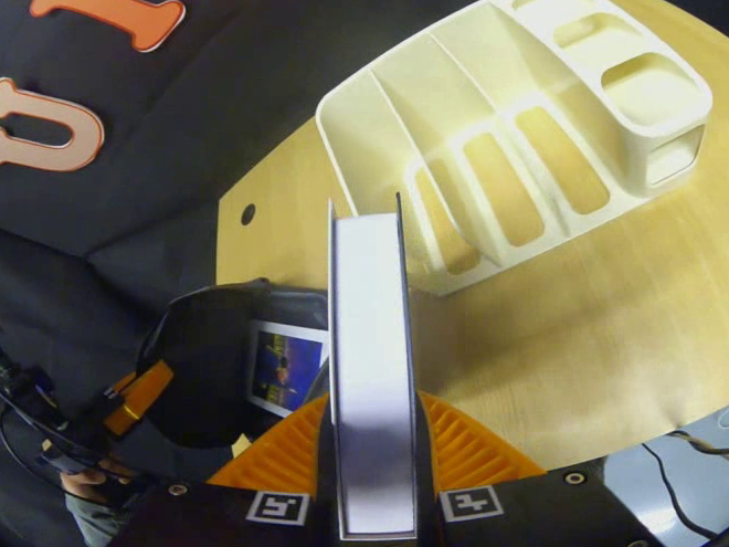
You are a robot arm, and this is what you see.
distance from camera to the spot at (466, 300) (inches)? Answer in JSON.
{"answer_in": 15.3}
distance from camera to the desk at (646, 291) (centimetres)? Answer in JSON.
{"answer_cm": 25.8}
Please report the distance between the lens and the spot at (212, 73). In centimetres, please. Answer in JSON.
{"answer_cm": 50.0}
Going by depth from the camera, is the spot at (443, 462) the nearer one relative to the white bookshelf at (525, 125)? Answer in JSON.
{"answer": true}
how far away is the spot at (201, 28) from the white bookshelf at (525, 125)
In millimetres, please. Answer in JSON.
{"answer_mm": 522}
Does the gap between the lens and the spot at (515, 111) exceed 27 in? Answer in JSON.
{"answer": false}
